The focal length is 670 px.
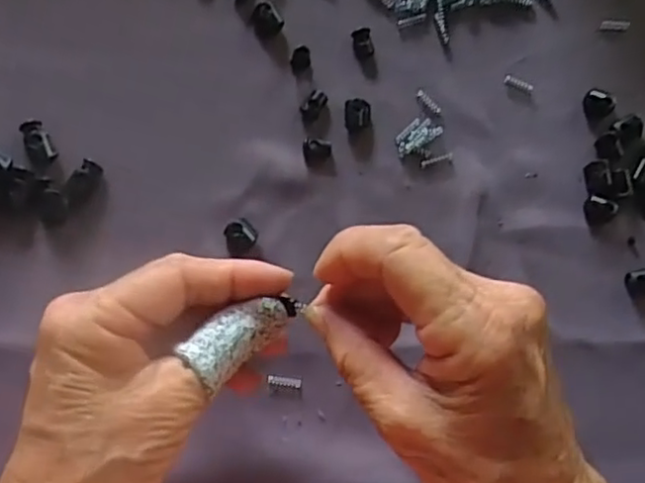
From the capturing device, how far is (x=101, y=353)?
0.224 metres

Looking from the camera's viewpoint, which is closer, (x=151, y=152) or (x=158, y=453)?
(x=158, y=453)

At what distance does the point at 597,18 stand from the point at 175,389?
29.0cm

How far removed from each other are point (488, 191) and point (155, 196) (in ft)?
0.538

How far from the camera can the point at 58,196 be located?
0.312m

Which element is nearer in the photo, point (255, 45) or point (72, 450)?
point (72, 450)

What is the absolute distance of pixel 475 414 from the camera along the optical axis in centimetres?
20.8

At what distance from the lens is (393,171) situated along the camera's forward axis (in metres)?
0.334

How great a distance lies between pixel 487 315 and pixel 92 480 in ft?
0.441

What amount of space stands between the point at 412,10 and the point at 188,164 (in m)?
0.139

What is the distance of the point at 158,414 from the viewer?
22.5cm

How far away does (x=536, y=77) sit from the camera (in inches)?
13.75

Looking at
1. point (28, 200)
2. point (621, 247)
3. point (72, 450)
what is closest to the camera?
point (72, 450)

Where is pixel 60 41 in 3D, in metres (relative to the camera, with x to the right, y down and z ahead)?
(-0.126, -0.097, 0.323)

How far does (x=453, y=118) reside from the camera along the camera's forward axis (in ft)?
1.116

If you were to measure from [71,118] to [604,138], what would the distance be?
0.265 metres

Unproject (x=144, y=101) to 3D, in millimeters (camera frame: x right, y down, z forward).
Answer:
(-86, -68, 324)

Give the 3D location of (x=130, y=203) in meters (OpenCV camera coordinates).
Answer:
(-0.092, -0.018, 0.319)

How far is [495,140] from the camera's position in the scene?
0.342 m

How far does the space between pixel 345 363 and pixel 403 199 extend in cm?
11.7

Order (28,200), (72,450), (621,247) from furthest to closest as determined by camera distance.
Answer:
(621,247) → (28,200) → (72,450)

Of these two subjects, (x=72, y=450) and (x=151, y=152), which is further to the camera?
(x=151, y=152)

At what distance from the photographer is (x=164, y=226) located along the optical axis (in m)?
0.321
